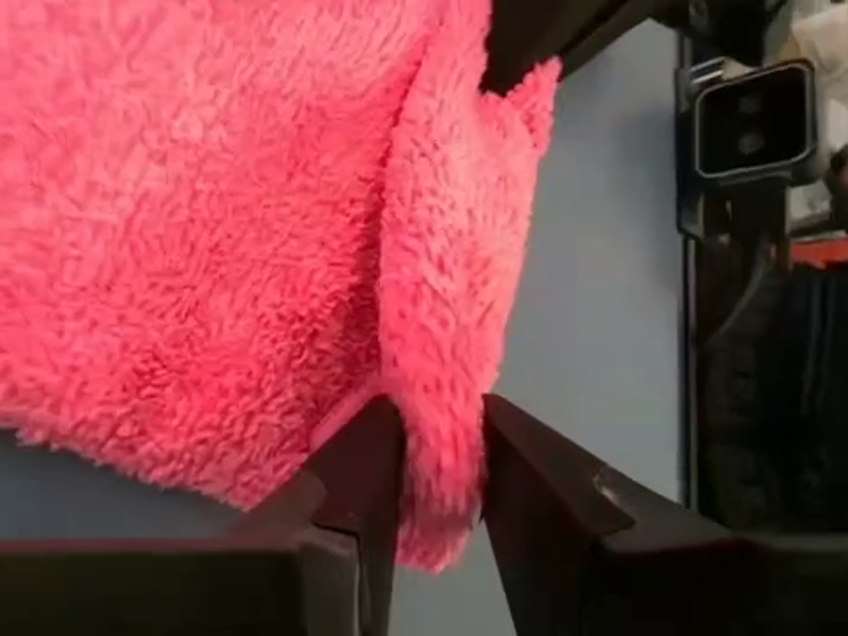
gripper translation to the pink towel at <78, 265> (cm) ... 6.6 to the left, then 3.0 up, then 0.5 forward
